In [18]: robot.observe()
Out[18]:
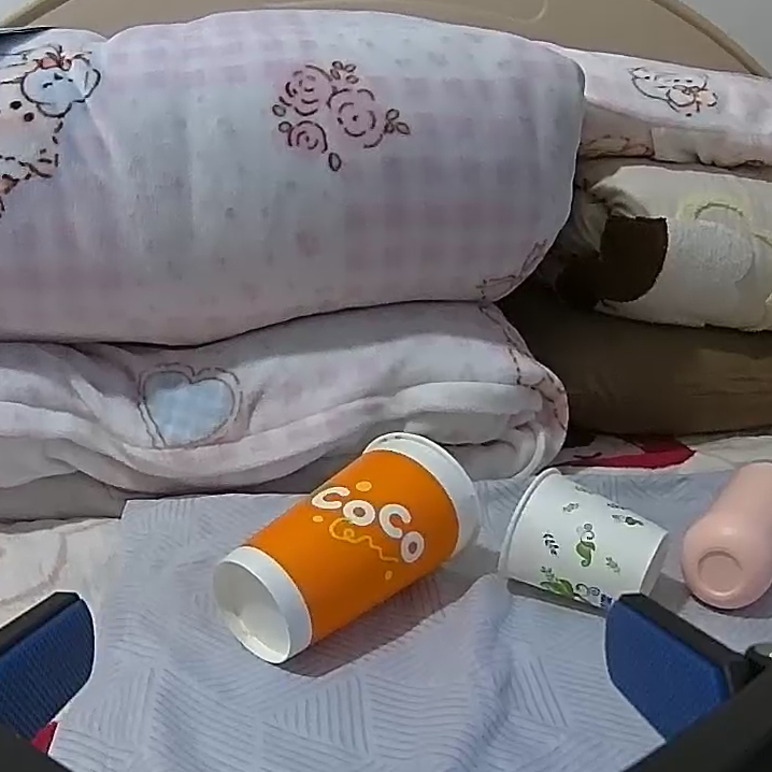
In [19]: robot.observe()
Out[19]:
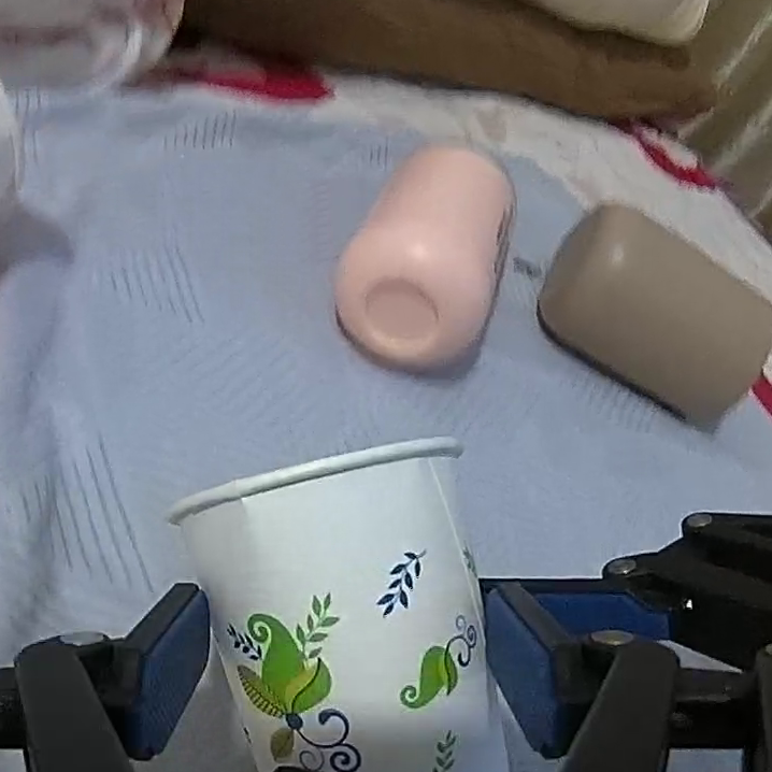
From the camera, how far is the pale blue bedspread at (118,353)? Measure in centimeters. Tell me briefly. 25.7 centimetres.
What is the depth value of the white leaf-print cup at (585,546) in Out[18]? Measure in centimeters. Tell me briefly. It's 41.2 centimetres away.
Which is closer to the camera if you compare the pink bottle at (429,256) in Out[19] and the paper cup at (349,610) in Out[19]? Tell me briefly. Looks like the paper cup.
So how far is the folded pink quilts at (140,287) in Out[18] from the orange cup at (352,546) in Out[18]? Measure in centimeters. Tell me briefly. About 22.5 centimetres.
